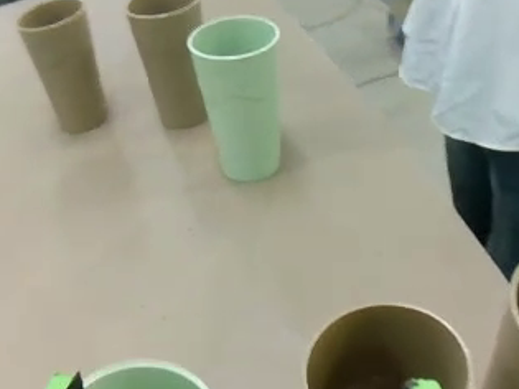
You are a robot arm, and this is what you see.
If you counted objects on each side of the photo's vertical midline, which side's count, right or left, would include the brown cup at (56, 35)?
Answer: Left.
In a photo editor, should I drag the mint-green tumbler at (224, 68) left or right to bring it horizontally closer to the brown cup?
Answer: Left.
